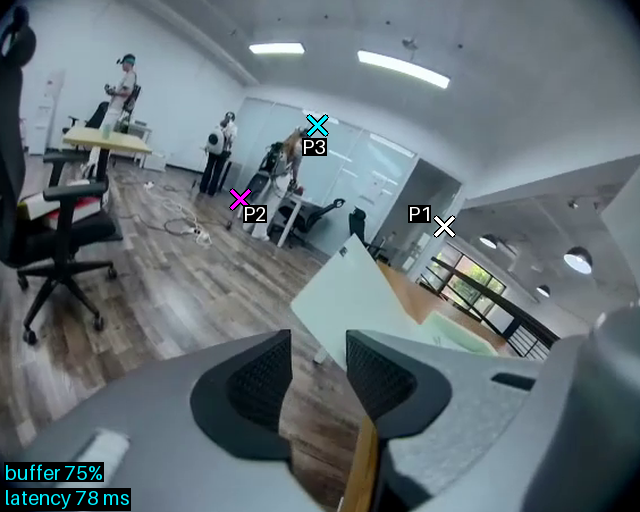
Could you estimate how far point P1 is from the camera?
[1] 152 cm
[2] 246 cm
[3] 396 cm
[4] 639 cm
[2]
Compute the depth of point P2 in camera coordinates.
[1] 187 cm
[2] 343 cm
[2]
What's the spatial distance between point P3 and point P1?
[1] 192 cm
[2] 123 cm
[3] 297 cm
[3]
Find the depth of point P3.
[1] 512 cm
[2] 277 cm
[2]
